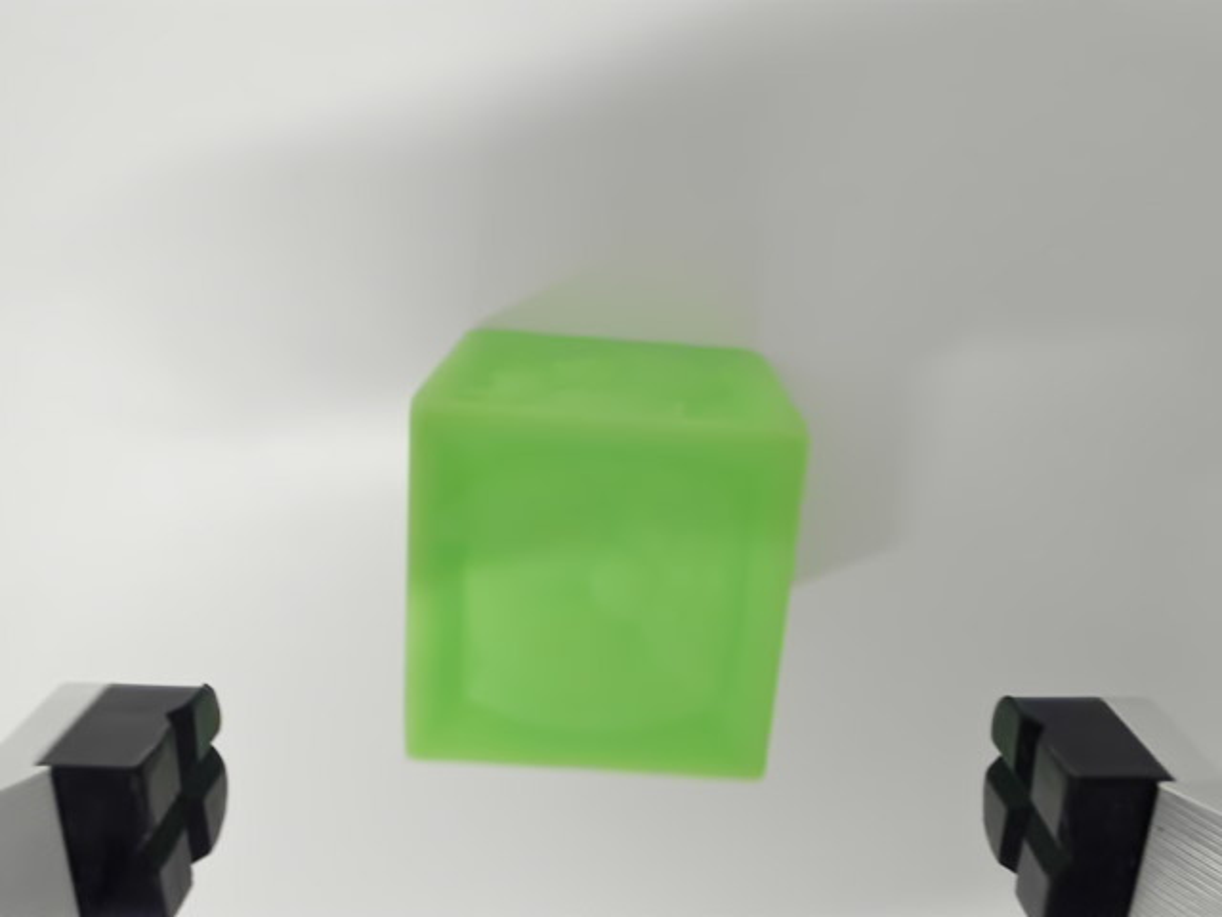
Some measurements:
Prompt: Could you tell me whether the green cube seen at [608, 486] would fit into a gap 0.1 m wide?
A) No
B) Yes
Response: B

